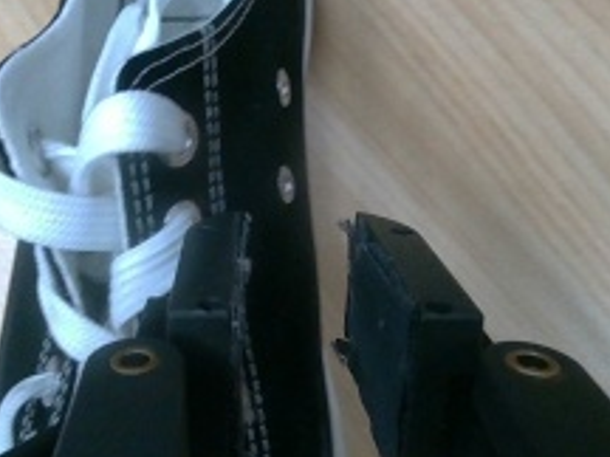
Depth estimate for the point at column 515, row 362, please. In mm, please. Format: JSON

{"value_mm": 75}

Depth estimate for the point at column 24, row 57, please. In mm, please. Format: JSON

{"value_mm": 108}

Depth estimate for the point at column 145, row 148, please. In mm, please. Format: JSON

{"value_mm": 95}

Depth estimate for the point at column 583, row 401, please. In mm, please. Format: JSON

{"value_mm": 68}

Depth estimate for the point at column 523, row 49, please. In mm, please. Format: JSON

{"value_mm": 196}

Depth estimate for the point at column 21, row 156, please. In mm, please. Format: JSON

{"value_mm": 97}

